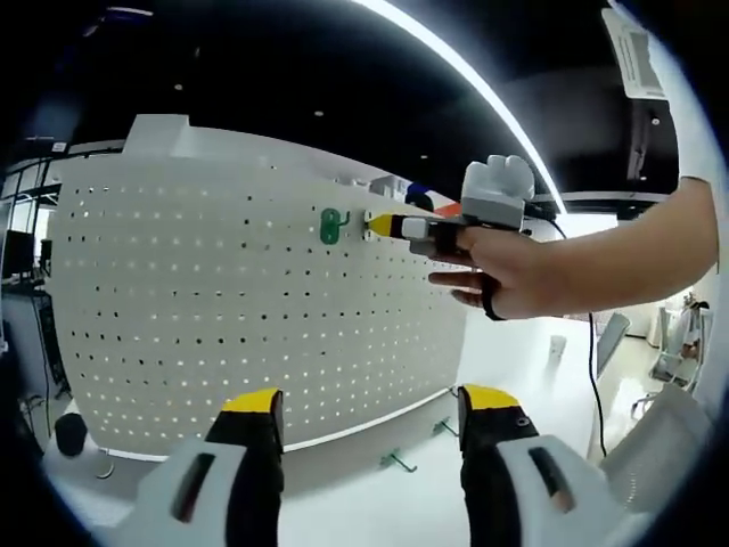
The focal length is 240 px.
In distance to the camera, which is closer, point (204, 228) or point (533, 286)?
point (533, 286)

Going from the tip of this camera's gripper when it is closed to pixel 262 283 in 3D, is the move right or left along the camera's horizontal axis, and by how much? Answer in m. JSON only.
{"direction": "left", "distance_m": 0.113}

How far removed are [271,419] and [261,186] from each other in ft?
0.771

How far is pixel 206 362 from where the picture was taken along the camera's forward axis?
0.688 ft

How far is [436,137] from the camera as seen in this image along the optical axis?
2.616 meters

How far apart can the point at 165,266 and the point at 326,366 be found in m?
0.232

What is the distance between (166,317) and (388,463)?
33.3cm

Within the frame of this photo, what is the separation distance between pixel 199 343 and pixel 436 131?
3141mm

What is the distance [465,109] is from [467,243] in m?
2.790

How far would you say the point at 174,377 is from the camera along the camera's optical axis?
0.185 m

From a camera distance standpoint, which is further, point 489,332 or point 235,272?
point 489,332

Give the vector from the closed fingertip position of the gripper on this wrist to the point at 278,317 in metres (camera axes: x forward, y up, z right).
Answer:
(0.136, 0.006, -0.100)

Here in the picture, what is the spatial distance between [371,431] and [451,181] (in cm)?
407.7

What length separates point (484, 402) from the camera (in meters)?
0.086

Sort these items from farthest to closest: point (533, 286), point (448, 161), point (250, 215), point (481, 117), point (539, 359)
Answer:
1. point (448, 161)
2. point (481, 117)
3. point (539, 359)
4. point (250, 215)
5. point (533, 286)

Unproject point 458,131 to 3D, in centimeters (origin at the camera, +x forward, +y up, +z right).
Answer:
(244.5, 182.3, 112.3)

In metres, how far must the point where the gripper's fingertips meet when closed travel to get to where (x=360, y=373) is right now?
0.232

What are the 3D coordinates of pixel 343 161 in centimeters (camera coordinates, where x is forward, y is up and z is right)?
(297.8, 157.9, -33.5)

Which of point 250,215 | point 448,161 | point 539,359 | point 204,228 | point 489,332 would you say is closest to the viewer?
point 204,228

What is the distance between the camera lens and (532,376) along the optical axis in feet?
1.728

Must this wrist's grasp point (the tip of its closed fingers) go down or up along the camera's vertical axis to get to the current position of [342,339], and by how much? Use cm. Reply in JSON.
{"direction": "down", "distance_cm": 3.1}

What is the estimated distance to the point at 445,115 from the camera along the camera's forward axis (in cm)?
219.6

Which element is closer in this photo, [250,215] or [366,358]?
[250,215]

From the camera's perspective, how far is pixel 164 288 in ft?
0.589

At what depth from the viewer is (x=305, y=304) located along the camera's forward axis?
279mm

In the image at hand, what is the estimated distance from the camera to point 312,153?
8.912ft

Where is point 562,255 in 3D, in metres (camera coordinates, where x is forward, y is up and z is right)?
(0.144, 0.018, 0.153)
